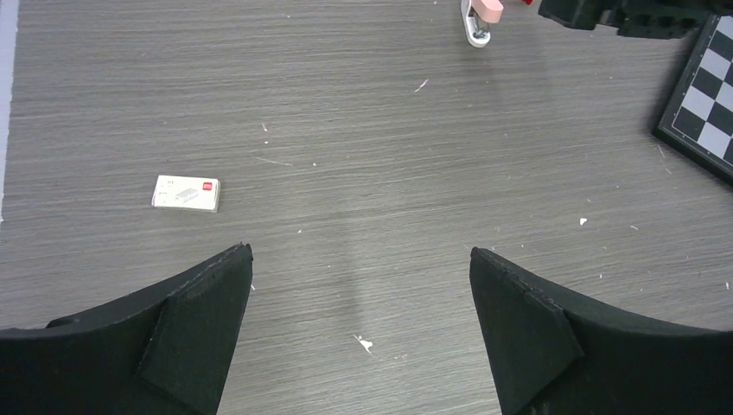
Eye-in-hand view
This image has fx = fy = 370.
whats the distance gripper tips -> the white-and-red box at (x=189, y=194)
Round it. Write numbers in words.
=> Twenty-seven centimetres.
